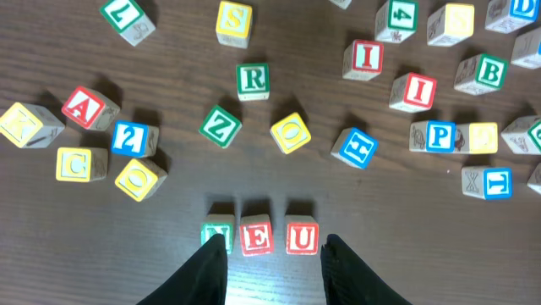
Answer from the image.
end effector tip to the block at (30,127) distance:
27 centimetres
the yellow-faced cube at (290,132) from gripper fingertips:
17 centimetres
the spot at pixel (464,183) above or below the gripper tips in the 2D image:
above
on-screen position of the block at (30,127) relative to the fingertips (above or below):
above
